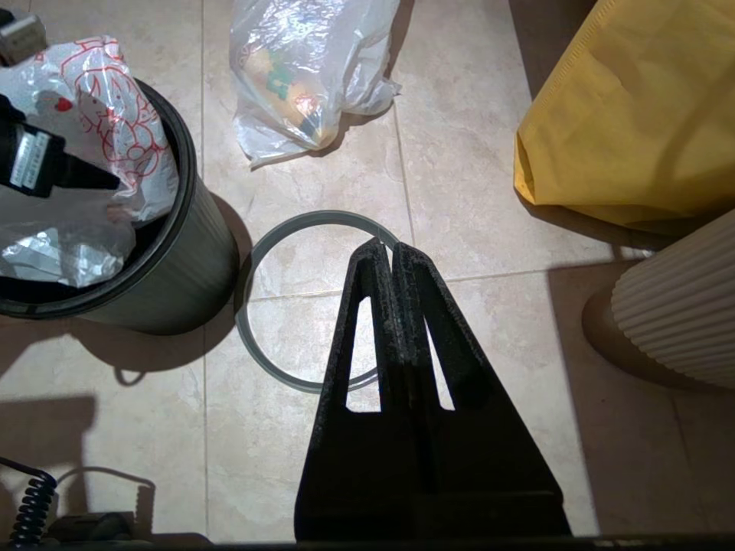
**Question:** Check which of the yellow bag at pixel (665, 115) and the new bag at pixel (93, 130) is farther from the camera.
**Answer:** The yellow bag

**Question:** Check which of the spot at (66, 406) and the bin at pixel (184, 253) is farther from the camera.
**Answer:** The spot at (66, 406)

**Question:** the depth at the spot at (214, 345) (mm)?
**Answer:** Approximately 678 millimetres

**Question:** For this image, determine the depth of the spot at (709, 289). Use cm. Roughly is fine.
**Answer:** Approximately 44 centimetres

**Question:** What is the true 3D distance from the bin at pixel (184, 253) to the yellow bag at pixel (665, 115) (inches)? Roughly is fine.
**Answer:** Approximately 20 inches

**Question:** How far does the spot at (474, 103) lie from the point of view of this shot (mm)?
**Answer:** Approximately 772 millimetres

